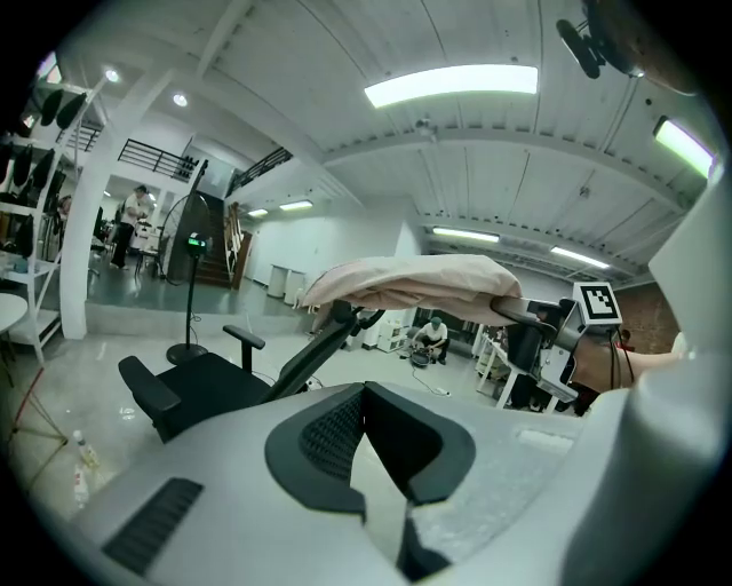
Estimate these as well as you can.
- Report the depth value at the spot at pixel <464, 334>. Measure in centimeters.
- 462.4 cm.
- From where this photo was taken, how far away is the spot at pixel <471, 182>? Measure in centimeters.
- 202.7 cm.
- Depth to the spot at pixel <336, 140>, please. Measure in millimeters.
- 1930 mm.
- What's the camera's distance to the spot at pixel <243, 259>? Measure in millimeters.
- 3462 mm.
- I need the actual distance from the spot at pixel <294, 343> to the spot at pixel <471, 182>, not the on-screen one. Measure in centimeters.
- 355.3 cm.
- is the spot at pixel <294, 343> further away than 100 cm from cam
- Yes.
